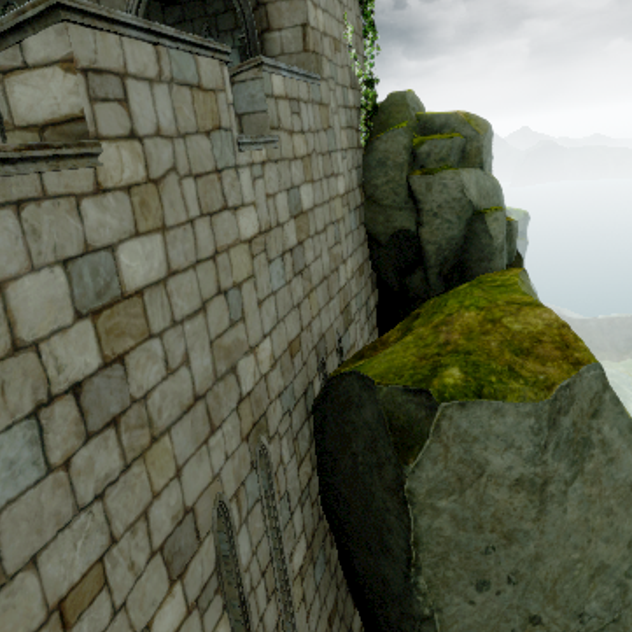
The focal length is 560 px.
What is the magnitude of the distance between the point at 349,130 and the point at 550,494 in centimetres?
683

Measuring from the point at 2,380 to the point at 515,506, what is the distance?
181 inches

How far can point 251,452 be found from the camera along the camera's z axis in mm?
5484

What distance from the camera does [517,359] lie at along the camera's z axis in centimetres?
550

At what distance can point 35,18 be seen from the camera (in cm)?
315

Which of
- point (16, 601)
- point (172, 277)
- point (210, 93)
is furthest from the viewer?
point (210, 93)

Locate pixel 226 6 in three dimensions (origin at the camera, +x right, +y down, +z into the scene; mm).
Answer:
(-1874, -6506, 11365)

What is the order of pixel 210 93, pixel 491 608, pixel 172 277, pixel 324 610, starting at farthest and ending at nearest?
1. pixel 324 610
2. pixel 491 608
3. pixel 210 93
4. pixel 172 277

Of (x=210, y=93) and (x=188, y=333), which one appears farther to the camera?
(x=210, y=93)

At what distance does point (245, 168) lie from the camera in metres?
5.56

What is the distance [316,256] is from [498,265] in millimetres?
4065

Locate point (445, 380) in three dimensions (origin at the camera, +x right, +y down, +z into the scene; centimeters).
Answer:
(120, 59, 527)

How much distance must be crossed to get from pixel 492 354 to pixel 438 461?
3.85ft

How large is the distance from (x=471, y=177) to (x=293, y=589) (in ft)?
24.0

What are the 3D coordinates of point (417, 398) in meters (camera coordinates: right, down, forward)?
(0.95, 0.76, 5.34)

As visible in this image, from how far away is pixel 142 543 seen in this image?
380 cm

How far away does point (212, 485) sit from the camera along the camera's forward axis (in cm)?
474

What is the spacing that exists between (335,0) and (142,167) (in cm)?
704

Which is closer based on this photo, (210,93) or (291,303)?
(210,93)

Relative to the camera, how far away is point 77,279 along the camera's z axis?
3.24 metres

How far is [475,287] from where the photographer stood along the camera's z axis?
7.21 metres

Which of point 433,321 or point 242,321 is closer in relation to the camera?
point 242,321

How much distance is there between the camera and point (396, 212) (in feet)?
34.6
